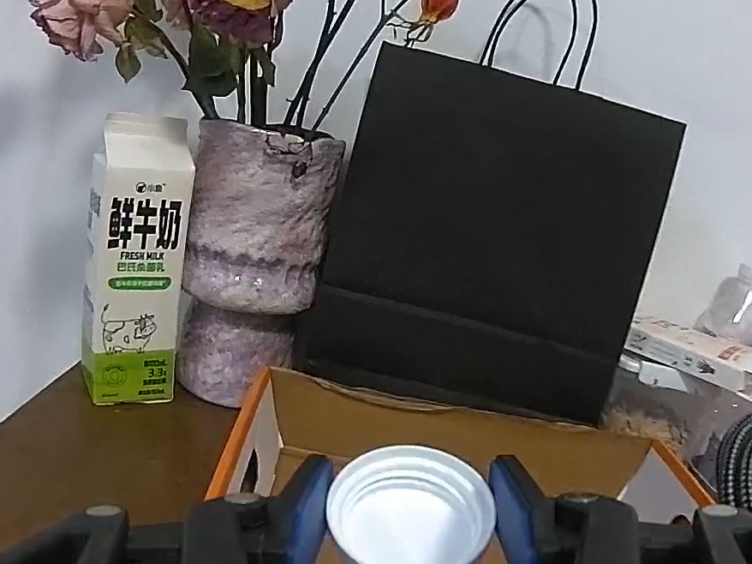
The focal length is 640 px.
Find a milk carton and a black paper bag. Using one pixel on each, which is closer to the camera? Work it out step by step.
Milk carton: pixel (142, 169), depth ≈ 44.8 cm
Black paper bag: pixel (499, 207), depth ≈ 50.0 cm
Compare the depths: 44.8 < 50.0
Closer to the camera: milk carton
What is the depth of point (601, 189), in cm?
48.7
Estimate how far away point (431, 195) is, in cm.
50.1
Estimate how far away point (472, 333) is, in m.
0.525
